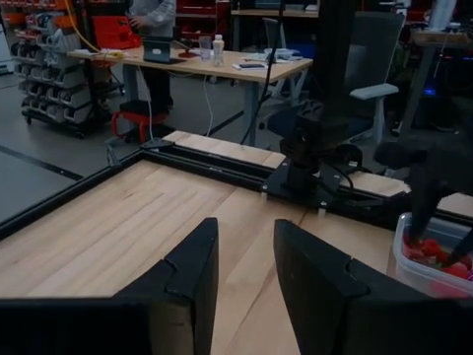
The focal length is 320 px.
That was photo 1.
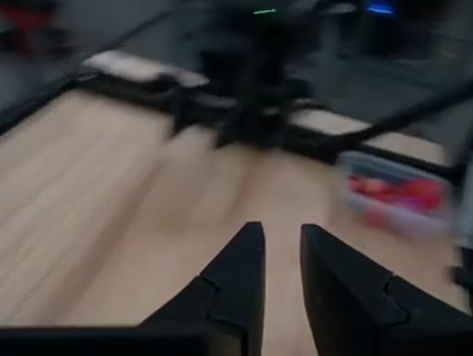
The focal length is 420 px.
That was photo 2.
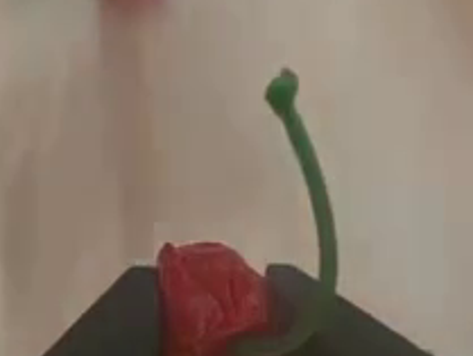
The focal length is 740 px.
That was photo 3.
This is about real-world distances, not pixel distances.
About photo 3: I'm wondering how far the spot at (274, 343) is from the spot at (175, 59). 18 cm
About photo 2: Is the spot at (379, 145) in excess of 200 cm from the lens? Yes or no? no
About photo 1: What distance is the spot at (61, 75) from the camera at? 270 cm
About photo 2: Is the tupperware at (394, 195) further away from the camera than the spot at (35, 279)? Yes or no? yes
